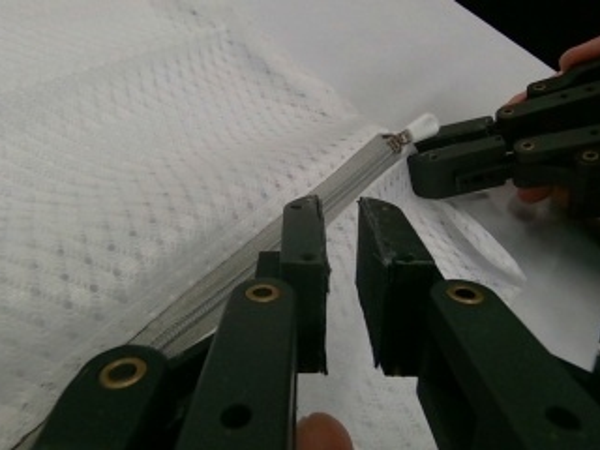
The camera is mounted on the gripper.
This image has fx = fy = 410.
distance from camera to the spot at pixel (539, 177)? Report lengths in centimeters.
16.5 cm.
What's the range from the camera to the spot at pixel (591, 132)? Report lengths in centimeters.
15.7 cm.
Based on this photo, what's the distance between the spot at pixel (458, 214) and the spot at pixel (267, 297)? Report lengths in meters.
0.146 m.
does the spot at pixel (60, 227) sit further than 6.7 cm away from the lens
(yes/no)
Yes.
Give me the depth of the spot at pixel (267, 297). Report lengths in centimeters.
7.0 cm.
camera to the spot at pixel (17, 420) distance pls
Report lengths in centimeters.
8.3 cm.
